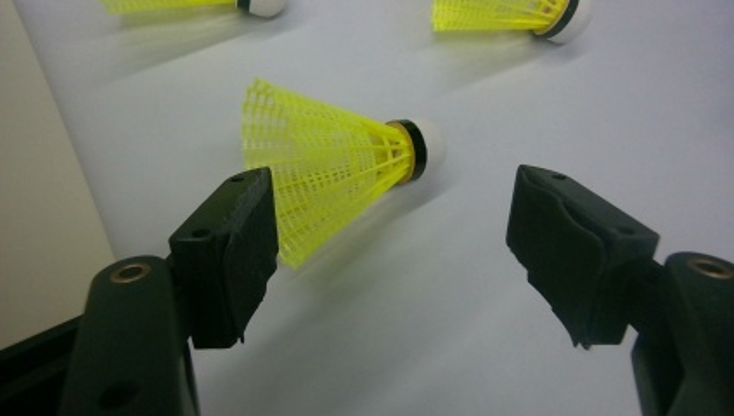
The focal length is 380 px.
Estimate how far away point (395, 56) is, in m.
0.202
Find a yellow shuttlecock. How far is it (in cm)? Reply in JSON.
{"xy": [556, 18], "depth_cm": 19.5}
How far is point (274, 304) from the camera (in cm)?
14.6
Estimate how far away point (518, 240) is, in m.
0.101
